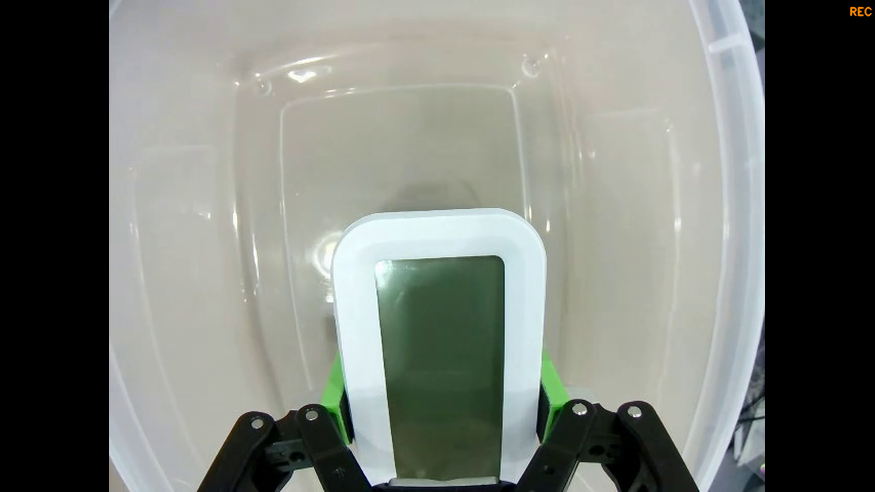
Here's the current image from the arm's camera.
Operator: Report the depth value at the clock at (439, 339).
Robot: 10.9 centimetres.
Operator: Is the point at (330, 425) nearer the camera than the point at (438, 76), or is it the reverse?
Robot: The point at (330, 425).
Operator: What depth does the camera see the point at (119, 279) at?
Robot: 16.7 centimetres.
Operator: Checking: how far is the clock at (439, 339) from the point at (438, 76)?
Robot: 12.1 centimetres.
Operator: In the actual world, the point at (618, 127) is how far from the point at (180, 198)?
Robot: 21.6 centimetres.
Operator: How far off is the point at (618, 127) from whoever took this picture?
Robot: 14.1 centimetres.
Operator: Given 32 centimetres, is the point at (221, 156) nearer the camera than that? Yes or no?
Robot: Yes.
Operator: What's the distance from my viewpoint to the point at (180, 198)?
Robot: 16.3 centimetres.
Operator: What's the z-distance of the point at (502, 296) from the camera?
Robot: 10.7 centimetres.
